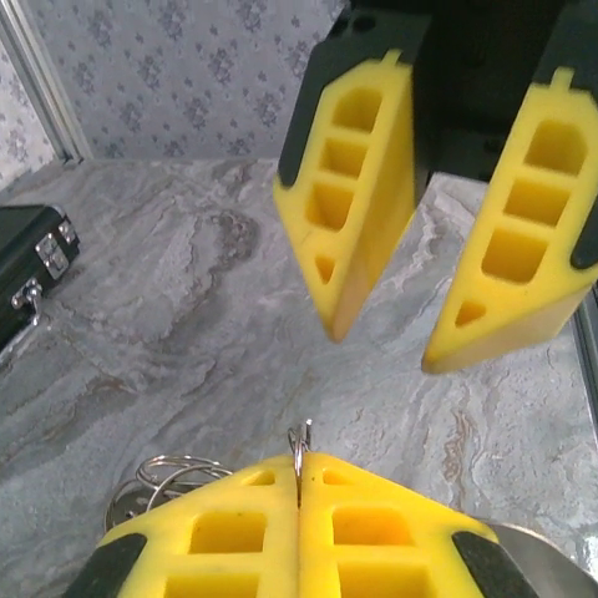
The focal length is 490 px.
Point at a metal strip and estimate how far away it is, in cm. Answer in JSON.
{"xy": [15, 25], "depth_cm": 70.2}
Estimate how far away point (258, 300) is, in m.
0.445
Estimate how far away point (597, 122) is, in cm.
9.5
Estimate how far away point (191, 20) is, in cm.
65.4
